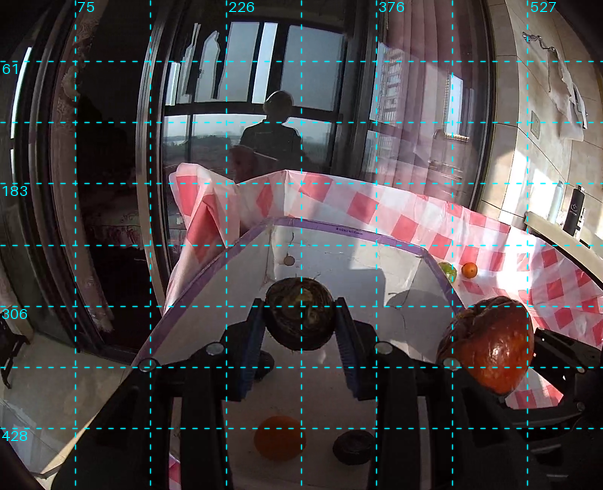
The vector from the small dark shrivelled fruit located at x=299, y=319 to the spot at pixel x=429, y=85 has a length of 84.6 cm.
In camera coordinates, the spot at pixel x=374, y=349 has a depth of 7.7 cm.
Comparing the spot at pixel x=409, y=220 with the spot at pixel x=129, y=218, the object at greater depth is the spot at pixel x=129, y=218.
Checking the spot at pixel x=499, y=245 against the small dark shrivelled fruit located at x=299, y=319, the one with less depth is the small dark shrivelled fruit located at x=299, y=319.
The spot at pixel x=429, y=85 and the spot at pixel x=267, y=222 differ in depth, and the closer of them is the spot at pixel x=267, y=222.
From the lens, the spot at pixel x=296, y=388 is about 22.7 cm away.
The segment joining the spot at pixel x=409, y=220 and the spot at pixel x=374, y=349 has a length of 47.7 cm.
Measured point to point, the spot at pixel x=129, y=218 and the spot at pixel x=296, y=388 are 152.3 cm apart.
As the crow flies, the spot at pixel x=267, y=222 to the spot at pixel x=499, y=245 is 61.3 cm.
